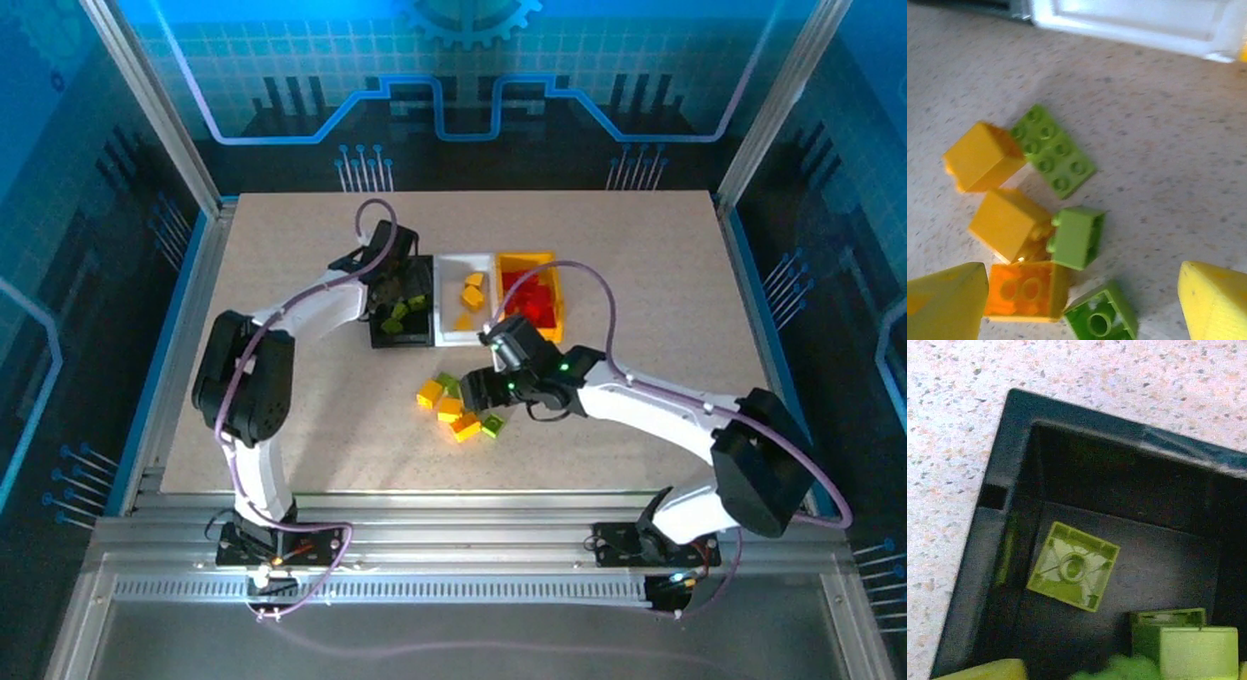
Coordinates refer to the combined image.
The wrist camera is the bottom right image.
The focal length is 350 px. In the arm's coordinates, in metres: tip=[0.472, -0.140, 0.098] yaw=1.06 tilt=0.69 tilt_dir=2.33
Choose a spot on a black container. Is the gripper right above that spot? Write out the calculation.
Black container: at (984, 552)
Where the gripper would land: (1095, 650)
Offset right in the image ≈ -0.041 m
Offset up in the image ≈ 0.033 m
Image right, in the arm's axes = (cos(yaw), sin(yaw)) = (cos(1.06), sin(1.06)) = (0.489, 0.872)
Image up, in the arm's axes = (-sin(yaw), cos(yaw)) = (-0.872, 0.489)
Move = offset right × image right + offset up × image up = -0.041 × (0.489, 0.872) + 0.033 × (-0.872, 0.489) = (-0.049, -0.020) m
Target = tip + move = (0.472, -0.140) + (-0.049, -0.020) = (0.423, -0.160) m
Distance to move = √((-0.049)² + (-0.020)²) = 0.053 m
Lined up (within 0.02 m)? 0.053 ≥ 0.02, so no
